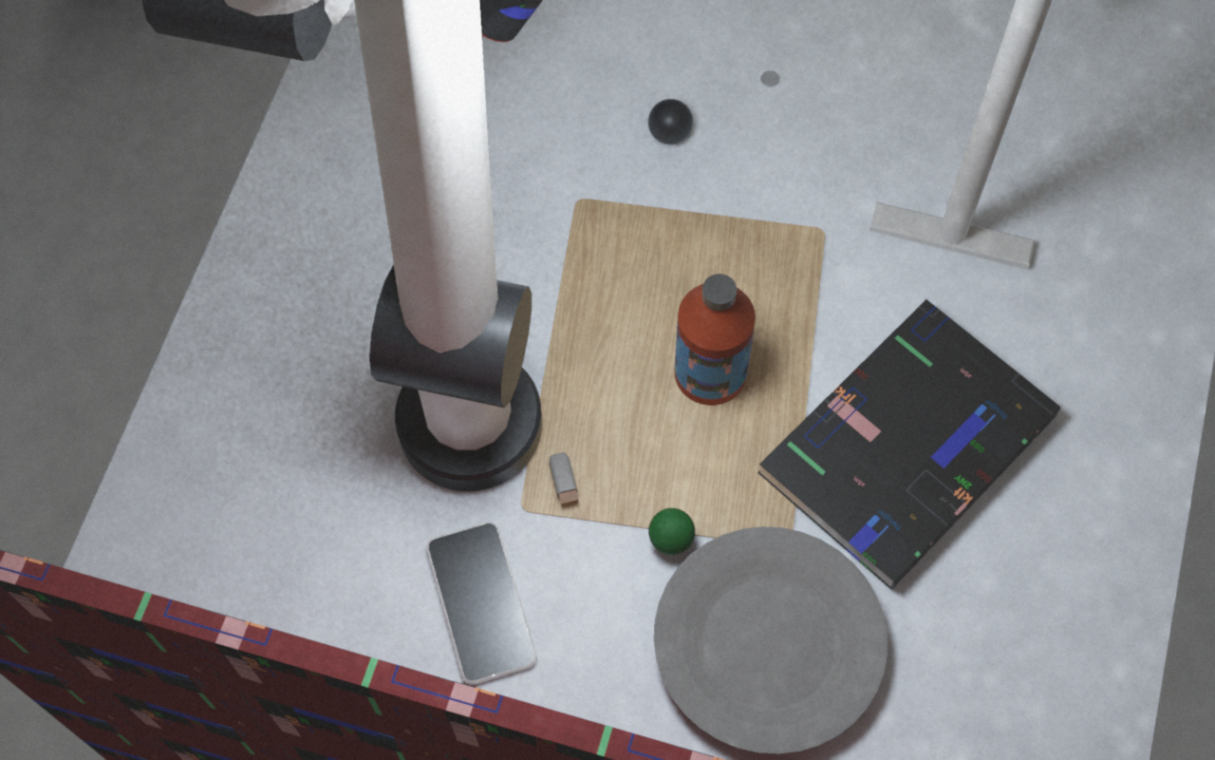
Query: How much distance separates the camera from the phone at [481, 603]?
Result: Roughly 1.55m from the viewpoint.
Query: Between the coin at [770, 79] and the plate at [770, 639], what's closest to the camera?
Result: The plate is nearer the lens.
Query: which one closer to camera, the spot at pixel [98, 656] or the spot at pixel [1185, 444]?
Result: It's the spot at pixel [98, 656].
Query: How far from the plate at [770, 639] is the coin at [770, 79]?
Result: Best guess: 0.60m.
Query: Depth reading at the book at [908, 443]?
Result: That's 1.59m.
